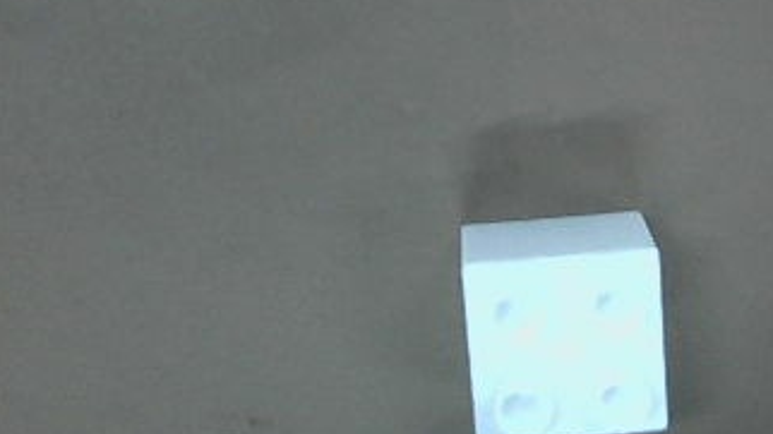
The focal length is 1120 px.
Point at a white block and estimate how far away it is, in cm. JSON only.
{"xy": [565, 298], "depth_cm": 17.7}
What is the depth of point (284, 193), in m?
0.192
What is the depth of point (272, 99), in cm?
18.9
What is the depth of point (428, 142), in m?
0.191
